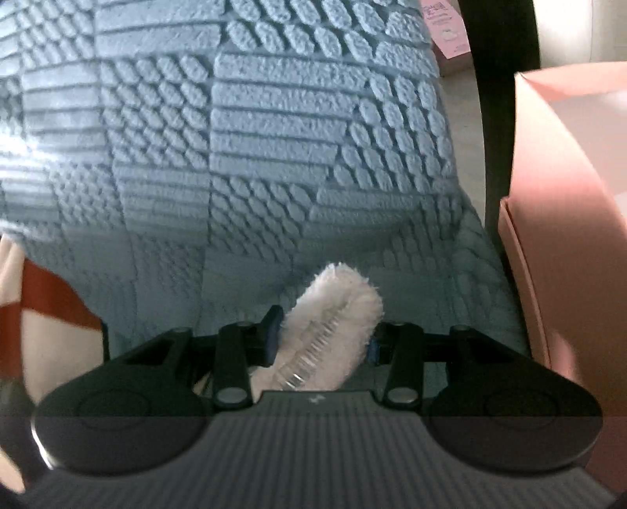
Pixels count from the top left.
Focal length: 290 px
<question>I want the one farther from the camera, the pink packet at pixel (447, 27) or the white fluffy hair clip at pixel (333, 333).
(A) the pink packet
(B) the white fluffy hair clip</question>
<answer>A</answer>
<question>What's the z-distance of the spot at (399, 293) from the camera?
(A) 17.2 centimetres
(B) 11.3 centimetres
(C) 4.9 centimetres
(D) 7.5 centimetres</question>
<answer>A</answer>
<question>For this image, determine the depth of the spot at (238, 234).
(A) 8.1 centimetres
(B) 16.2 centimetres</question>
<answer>B</answer>
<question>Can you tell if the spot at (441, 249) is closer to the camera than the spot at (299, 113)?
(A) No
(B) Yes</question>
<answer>A</answer>
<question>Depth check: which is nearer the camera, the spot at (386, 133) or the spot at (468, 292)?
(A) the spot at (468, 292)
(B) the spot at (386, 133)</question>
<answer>B</answer>
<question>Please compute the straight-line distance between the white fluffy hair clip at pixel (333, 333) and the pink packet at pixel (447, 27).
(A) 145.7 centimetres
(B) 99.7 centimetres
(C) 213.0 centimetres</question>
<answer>B</answer>
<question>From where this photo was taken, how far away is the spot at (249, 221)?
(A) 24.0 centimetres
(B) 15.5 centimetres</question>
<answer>B</answer>
